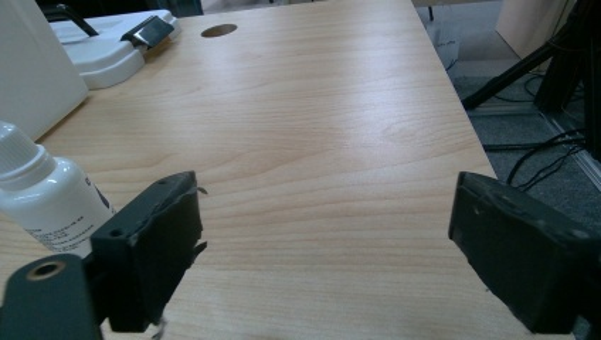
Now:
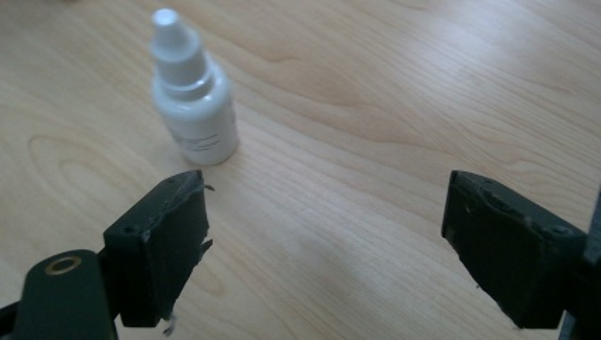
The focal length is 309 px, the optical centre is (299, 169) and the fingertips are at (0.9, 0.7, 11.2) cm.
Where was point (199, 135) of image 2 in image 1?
[62, 222]
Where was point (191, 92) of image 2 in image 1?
[26, 173]
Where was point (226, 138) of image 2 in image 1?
[98, 219]
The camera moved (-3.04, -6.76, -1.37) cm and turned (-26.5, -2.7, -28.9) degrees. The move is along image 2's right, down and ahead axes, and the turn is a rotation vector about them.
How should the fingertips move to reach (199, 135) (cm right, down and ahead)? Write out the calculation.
Same point in image 1: (62, 222)
Lens distortion: small
Without the rotation = (62, 222) rotated by (26.5, 2.7, 28.9) degrees = (99, -49)
Shift in y = -49 - 135 = -184 px
Pixels from centre = -49 - 169 = -218 px
Depth = (focal length · move down - pixels from centre · move ahead) / shift = (309 · (-6.76) - (-218) · (-1.37)) / (-184) = (-2088.84 - 298.66) / (-184) = -2387.5 / (-184) = 13.0 cm
Right of the camera = (x - centre x) · depth / focal length = (199 - 299) · 13.0 / 309 = -4.2 cm
Down from the camera = (y - centre y) · depth / focal length = (135 - 169) · 13.0 / 309 = -1.4 cm
From the fingertips = (right, down, depth) - fingertips = (-4.2, -1.4, 13.0) - (0.9, 0.7, 11.2) = (-5.1, -2.1, 1.8) cm
Is that point where the fingertips would close? no
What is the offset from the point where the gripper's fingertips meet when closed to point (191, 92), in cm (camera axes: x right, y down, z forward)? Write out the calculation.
Same point in image 1: (26, 173)
Lens distortion: small
Without the rotation = (26, 173) rotated by (26.5, 2.7, 28.9) degrees = (69, -135)
Shift in y = -135 - 92 = -227 px
Pixels from centre = -135 - 169 = -304 px
Depth = (focal length · move down - pixels from centre · move ahead) / shift = (309 · (-6.76) - (-304) · (-1.37)) / (-227) = (-2088.84 - 416.48) / (-227) = -2505.32 / (-227) = 11.0 cm
Right of the camera = (x - centre x) · depth / focal length = (191 - 299) · 11.0 / 309 = -3.8 cm
Down from the camera = (y - centre y) · depth / focal length = (92 - 169) · 11.0 / 309 = -2.7 cm
From the fingertips = (right, down, depth) - fingertips = (-3.8, -2.7, 11.0) - (0.9, 0.7, 11.2) = (-4.7, -3.4, -0.2) cm
Is that point where the fingertips would close? no
